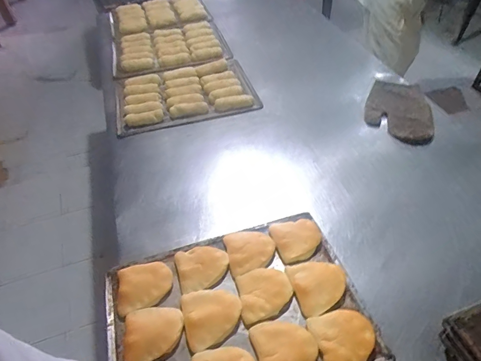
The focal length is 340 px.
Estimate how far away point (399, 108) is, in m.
0.993
